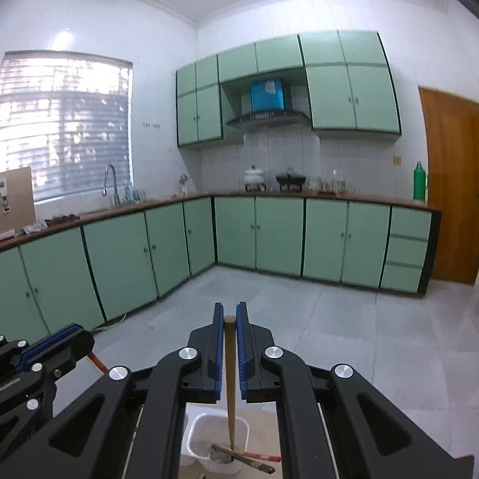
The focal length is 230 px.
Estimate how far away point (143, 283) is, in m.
1.592
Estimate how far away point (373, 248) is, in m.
1.551
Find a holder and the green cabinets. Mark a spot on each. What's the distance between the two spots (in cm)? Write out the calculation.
Holder: pixel (218, 442), depth ≈ 22.3 cm
Green cabinets: pixel (266, 236), depth ≈ 205.3 cm
Gap in the image plane ≈ 52.9 cm
Depth gap = 205.3 - 22.3 = 183.0 cm
Total distance = √(gap in the image plane² + depth gap²) = √(52.9² + 183.0²) = 190.5 cm
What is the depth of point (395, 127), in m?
1.216
